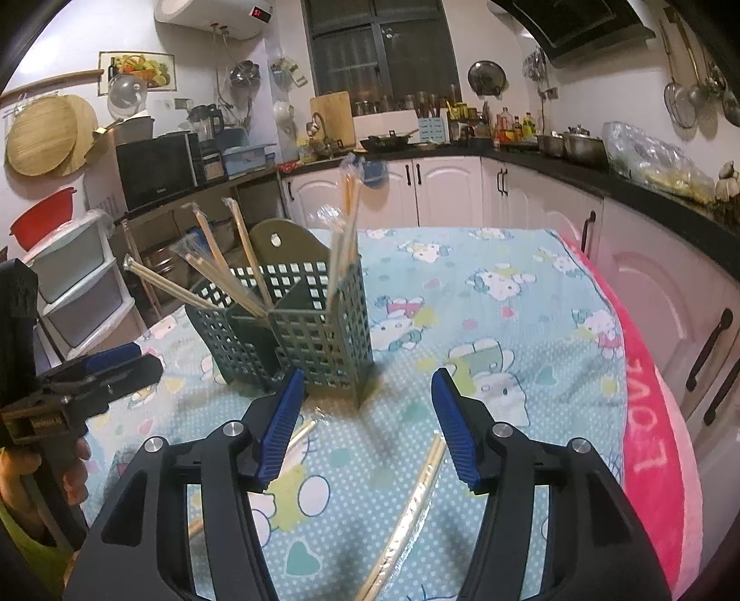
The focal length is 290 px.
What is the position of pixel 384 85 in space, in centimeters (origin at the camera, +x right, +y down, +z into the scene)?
(13.0, -173.6, 176.0)

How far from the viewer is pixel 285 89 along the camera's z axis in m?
1.71

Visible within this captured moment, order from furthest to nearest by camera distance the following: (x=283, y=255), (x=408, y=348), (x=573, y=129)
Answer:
(x=573, y=129)
(x=408, y=348)
(x=283, y=255)

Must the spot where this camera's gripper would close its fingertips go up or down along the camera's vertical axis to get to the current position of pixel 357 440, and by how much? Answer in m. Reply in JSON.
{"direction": "down", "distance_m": 0.080}

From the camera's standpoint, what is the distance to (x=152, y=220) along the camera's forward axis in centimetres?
109.9

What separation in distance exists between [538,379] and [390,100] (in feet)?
7.44

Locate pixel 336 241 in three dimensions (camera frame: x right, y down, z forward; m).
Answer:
(-0.018, -0.036, 0.158)

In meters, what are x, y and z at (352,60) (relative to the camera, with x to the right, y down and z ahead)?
(-0.126, -2.039, 1.719)

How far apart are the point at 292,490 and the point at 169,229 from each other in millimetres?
1534

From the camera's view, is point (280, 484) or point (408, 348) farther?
point (408, 348)

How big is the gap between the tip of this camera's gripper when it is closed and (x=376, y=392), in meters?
0.15

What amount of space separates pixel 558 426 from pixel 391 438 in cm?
14.9

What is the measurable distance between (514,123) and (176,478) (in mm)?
2116

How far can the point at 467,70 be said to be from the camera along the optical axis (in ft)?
4.87

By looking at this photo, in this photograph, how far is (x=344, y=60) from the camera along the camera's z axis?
1.73 metres

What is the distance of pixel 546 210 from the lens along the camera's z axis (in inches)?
27.39

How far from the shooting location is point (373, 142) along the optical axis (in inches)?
60.21

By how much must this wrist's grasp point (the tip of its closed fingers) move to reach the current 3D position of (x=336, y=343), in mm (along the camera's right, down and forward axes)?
(-26, -6, 93)

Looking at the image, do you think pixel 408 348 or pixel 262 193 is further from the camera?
pixel 262 193

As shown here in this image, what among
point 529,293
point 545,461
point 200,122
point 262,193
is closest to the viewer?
point 545,461

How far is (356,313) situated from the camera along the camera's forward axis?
9.82 inches

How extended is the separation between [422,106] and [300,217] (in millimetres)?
1263

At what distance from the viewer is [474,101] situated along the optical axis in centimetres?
160.2

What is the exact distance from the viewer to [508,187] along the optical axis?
3.417 ft

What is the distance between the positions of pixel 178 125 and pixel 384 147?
1.26 meters

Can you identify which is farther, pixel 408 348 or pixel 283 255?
pixel 408 348

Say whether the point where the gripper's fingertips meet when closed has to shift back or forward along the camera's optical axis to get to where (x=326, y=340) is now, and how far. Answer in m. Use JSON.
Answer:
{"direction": "forward", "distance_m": 0.094}
